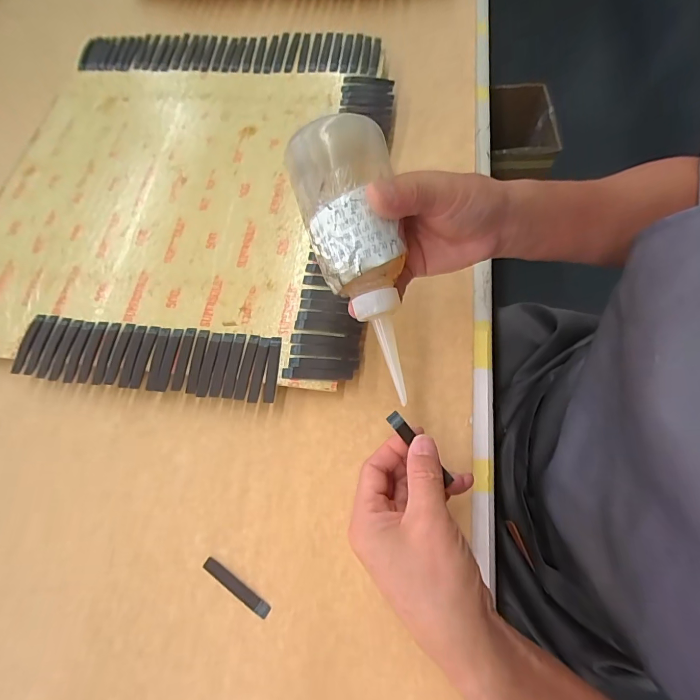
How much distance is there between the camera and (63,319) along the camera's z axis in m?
0.378

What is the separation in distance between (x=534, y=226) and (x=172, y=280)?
31.7cm

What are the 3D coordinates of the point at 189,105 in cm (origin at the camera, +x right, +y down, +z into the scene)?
(-18.8, -28.6, 48.0)

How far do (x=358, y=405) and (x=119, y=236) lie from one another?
0.296m

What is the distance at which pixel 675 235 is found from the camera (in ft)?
0.786

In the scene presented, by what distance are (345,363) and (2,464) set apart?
303 mm

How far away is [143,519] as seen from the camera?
0.332 metres

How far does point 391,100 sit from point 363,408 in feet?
1.175

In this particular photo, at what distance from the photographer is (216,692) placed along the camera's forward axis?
0.283m

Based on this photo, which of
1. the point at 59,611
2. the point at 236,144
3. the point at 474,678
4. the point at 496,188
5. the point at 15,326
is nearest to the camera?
the point at 474,678

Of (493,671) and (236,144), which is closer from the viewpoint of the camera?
(493,671)

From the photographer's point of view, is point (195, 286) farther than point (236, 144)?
No

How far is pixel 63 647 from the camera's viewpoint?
301mm

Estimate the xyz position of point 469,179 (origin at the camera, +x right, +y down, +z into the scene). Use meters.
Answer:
(0.079, -0.113, 0.270)

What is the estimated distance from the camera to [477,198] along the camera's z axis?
10.29 inches

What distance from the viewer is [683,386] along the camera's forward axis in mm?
207

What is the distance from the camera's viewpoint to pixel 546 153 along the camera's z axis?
3.549 ft

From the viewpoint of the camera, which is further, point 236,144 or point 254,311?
point 236,144

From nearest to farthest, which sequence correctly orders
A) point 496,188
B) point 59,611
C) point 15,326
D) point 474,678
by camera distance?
point 474,678 → point 496,188 → point 59,611 → point 15,326

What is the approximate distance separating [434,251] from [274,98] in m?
0.323

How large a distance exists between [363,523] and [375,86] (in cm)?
47.3

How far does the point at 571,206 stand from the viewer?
0.990 ft

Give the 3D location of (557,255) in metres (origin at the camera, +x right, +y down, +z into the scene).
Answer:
(0.166, -0.075, 0.327)
